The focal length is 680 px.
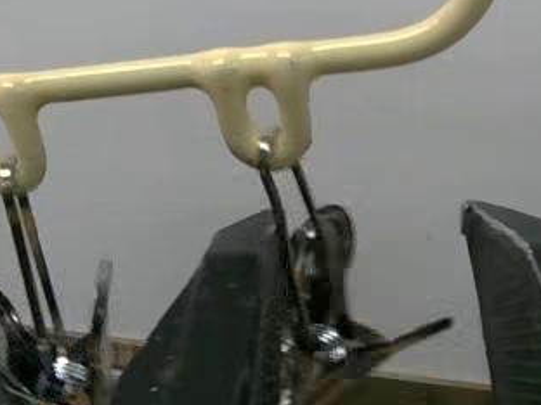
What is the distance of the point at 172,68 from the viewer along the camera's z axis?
5.21 inches

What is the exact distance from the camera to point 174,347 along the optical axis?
0.072 meters

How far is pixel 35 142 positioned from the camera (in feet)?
0.478

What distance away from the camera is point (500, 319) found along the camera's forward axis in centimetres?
8.6

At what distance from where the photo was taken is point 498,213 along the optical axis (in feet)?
0.314

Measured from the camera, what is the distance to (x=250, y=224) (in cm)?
9.1

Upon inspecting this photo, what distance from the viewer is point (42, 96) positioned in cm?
14.1
